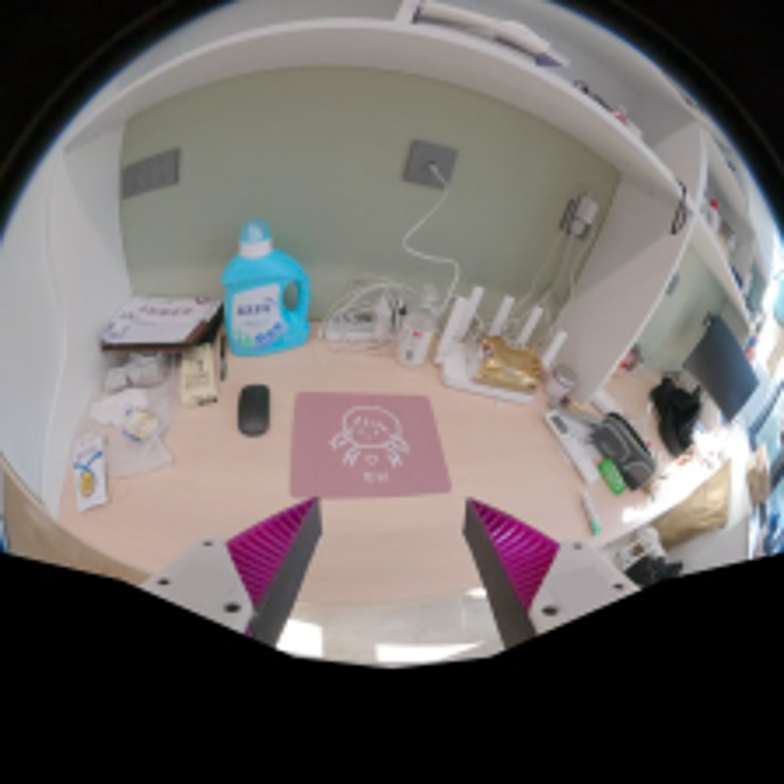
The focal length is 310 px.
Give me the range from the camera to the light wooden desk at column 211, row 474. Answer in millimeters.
414 mm.

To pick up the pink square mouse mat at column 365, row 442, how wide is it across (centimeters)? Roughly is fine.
26 cm.

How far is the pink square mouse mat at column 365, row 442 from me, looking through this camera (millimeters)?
517 mm.

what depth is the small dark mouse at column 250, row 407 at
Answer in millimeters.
488 mm.

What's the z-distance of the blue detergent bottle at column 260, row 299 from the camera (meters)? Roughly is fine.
0.51 m.

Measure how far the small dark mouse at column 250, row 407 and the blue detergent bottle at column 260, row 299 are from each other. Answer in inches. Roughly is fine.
8 in.

